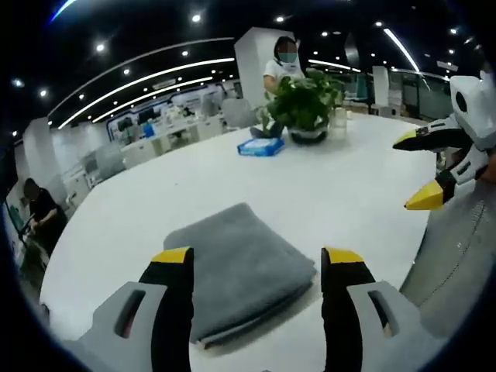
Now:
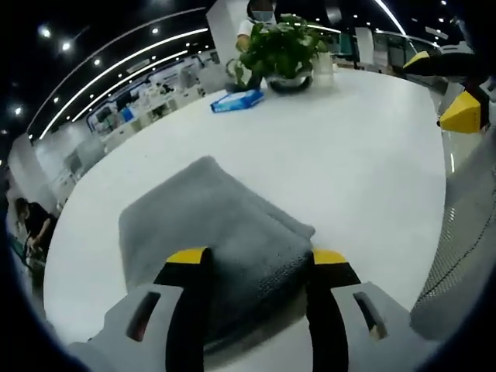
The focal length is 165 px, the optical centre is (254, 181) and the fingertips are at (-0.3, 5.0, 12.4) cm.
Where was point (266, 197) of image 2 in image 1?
[286, 238]
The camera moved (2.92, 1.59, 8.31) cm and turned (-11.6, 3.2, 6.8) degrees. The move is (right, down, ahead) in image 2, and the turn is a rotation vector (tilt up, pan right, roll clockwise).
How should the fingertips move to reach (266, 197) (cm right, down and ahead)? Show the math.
Same point in image 1: (286, 238)
Lens distortion: too large to triangulate
Depth ≈ 22.0 cm
Right of the camera = (x - centre x) * depth / focal length = (266 - 254) * 22.0 / 165 = 1.6 cm
Down from the camera = (y - centre y) * depth / focal length = (197 - 181) * 22.0 / 165 = 2.1 cm
From the fingertips = (right, down, depth) - fingertips = (1.6, 2.1, 22.0) - (-0.3, 5.0, 12.4) = (1.9, -2.9, 9.6) cm
Between the fingers? no
